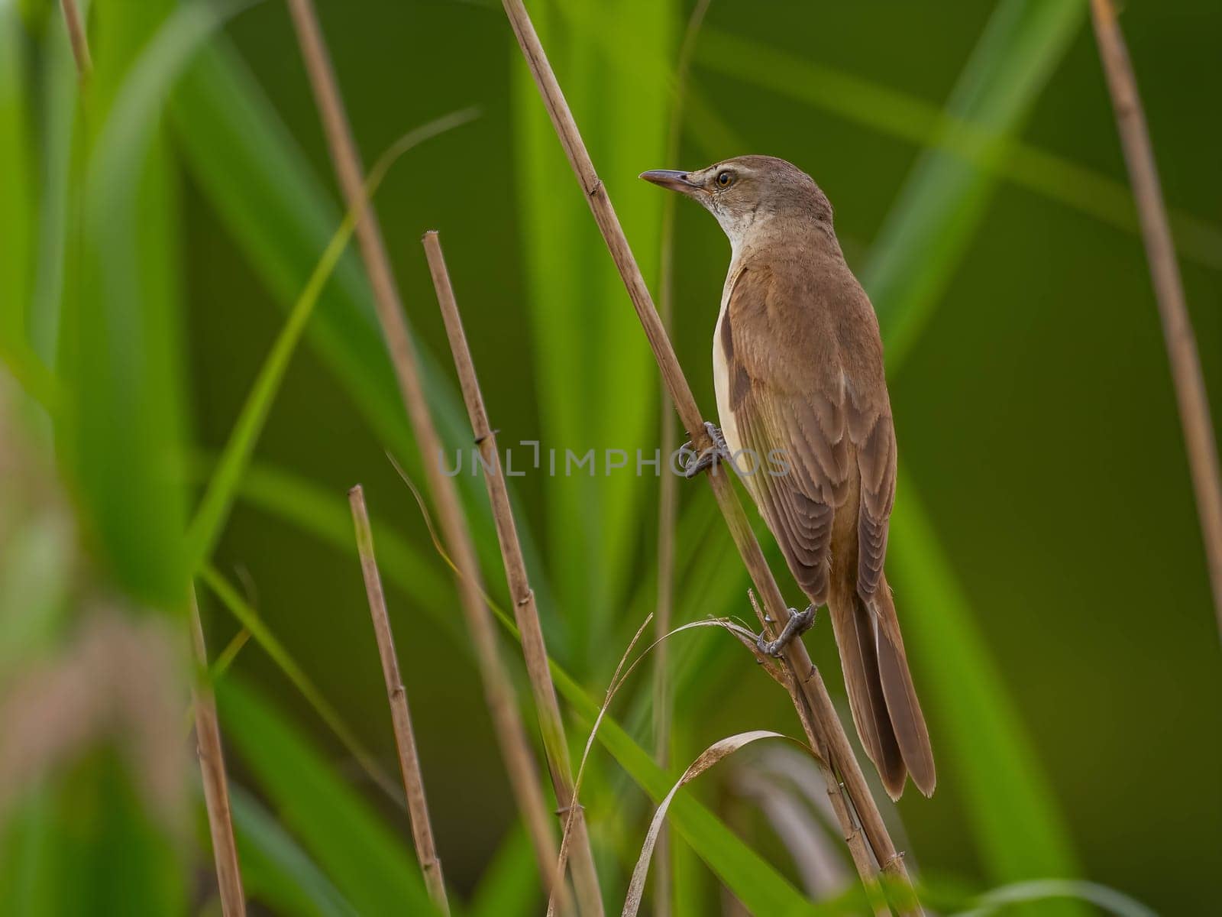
Question: Planning a pinch grasp: is the brown bird narrower than the 30 millimeters finger gap? True or false?
Answer: false

Question: Work out how far the brown bird is from the camera's viewpoint. (in millimetres) Reply in plain English.
Answer: 411 millimeters from the camera.

